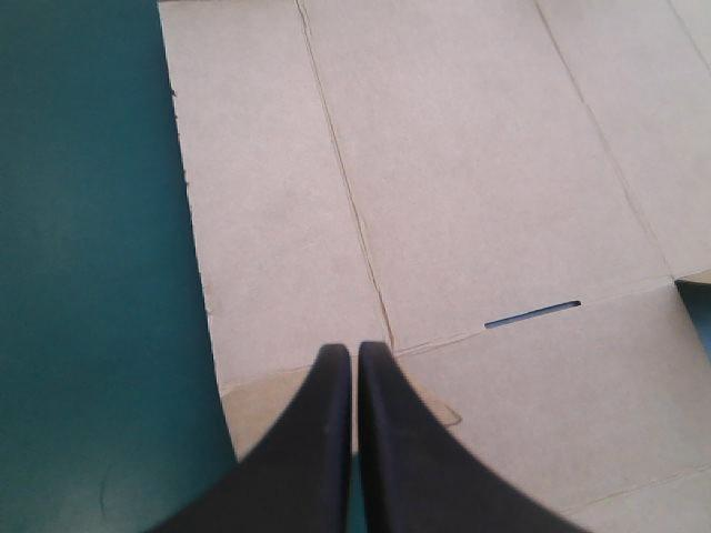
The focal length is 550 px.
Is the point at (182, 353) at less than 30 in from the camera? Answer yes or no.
yes

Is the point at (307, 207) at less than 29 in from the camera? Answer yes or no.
yes

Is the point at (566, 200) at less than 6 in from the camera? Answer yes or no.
no

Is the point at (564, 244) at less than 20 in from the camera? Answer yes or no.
yes

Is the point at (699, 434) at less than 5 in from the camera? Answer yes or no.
no

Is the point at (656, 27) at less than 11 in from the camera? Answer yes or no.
no

